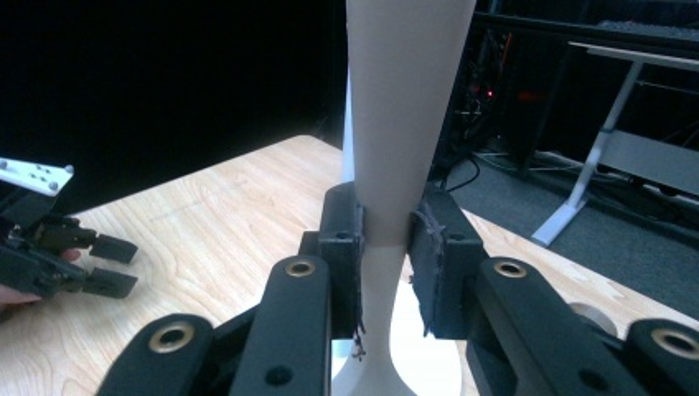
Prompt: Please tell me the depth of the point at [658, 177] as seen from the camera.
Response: 137 cm

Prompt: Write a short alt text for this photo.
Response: A black robotic gripper closes around a pale upright column above a light tabletop.

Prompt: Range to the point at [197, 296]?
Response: 38 cm

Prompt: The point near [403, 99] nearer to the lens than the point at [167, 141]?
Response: Yes

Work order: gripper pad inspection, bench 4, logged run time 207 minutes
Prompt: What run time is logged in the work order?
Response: The logged run time is 207 minutes.

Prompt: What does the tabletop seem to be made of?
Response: Wood or wood-look laminate

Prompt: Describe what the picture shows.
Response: Two black gripper jaws hold a smooth pale column that flares at the bottom, with another black gripper at the left and a desk leg on a dark carpet in the background.

